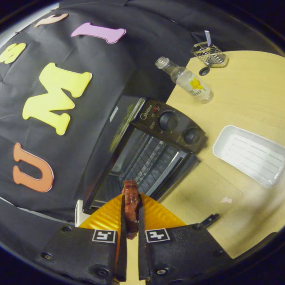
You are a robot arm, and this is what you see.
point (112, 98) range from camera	514mm.
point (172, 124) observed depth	223mm.
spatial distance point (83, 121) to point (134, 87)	287mm.
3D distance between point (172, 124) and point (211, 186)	181mm.
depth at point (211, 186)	244mm.
